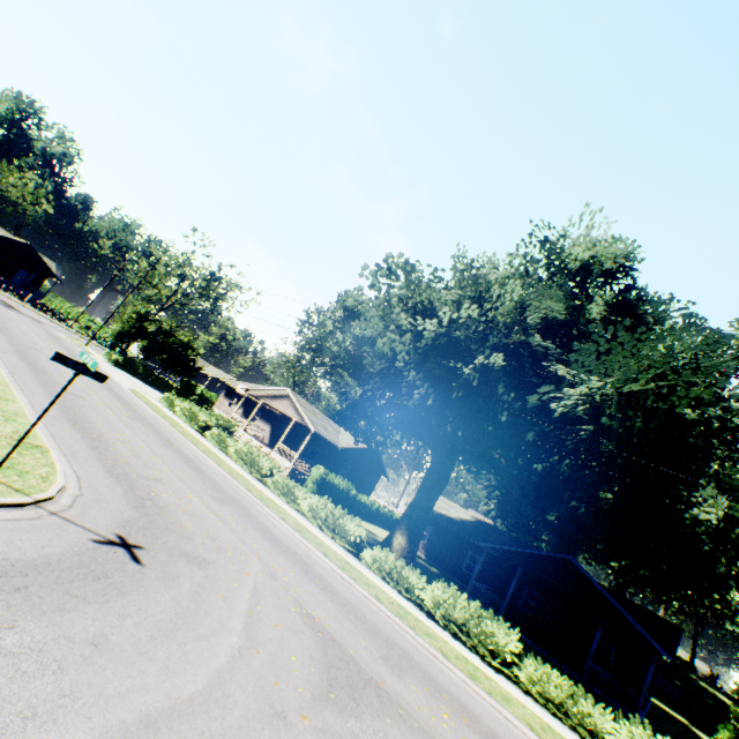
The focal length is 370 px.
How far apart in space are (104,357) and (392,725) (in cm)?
4135

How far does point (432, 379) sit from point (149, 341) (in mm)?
34651

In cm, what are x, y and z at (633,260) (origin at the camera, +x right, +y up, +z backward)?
(1380, 571, -1933)

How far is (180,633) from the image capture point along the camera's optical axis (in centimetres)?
564

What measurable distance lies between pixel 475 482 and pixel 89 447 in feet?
151

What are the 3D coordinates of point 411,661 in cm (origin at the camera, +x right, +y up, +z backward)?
(112, -772, -978)

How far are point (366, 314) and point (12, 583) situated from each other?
51.9 feet

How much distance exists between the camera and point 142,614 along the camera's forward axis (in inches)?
218

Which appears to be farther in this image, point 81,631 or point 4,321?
point 4,321

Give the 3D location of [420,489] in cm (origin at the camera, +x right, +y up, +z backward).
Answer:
(313, -728, -2250)

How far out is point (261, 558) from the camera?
10508mm

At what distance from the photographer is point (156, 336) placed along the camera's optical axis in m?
39.1

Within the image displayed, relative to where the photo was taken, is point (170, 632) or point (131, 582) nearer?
point (170, 632)

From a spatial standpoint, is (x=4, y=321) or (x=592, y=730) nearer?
(x=592, y=730)

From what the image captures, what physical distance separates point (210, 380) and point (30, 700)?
8158cm

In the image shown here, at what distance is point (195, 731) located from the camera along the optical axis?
167 inches

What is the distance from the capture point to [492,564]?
30266 millimetres

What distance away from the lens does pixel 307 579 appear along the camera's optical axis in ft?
36.4

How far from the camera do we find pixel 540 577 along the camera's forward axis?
939 inches

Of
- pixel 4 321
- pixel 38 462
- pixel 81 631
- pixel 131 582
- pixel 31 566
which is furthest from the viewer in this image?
pixel 4 321

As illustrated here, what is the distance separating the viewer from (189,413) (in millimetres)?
26672

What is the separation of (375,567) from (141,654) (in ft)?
43.8

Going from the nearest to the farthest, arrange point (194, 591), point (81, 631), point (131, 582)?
point (81, 631)
point (131, 582)
point (194, 591)
